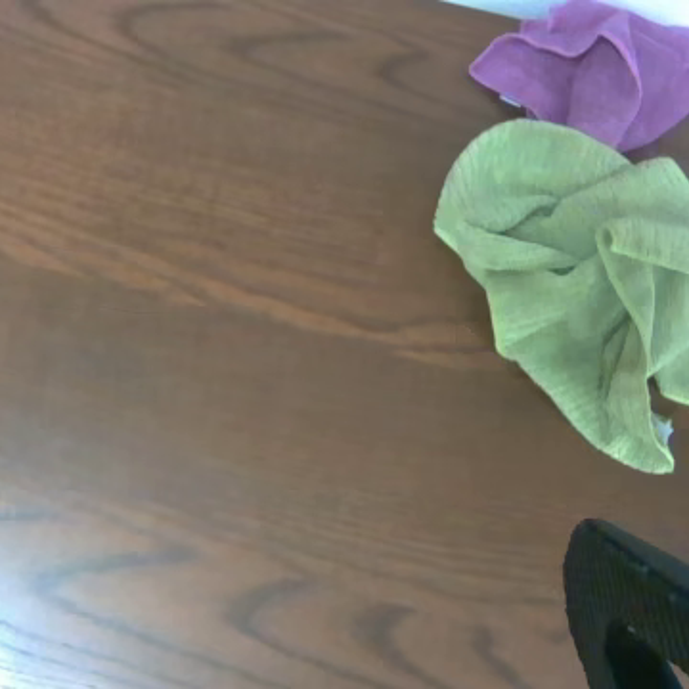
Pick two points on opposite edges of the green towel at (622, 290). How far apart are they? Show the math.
Physical size ~ 25.1 cm
Edge pixels: (535, 121), (679, 400)
Size in the image = sqrt((679 - 535)**2 + (400 - 121)**2) = 314 px
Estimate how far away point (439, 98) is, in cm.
55.2
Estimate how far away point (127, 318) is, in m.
0.488
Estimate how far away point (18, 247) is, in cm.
50.0
